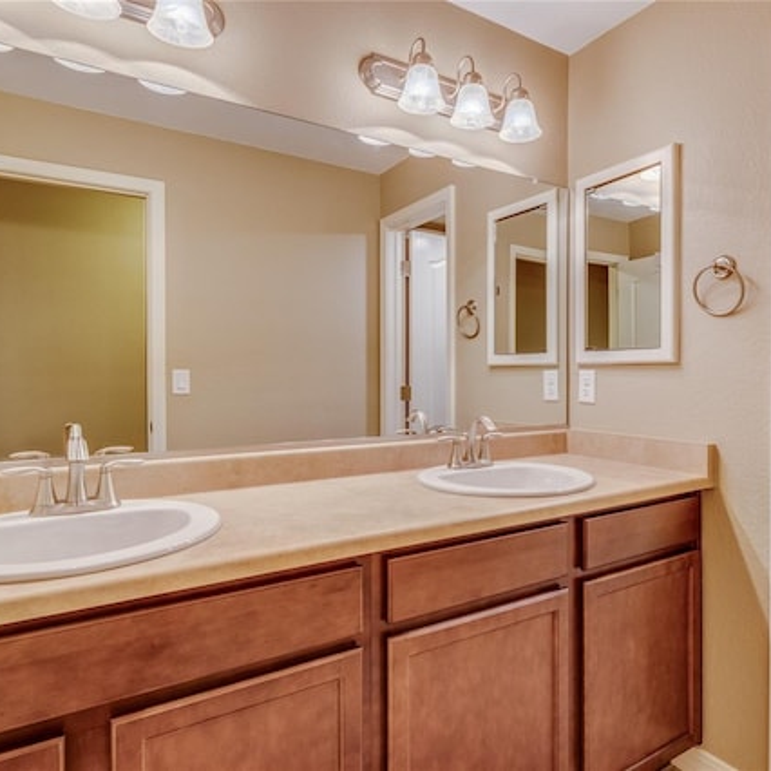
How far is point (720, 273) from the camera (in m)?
1.580
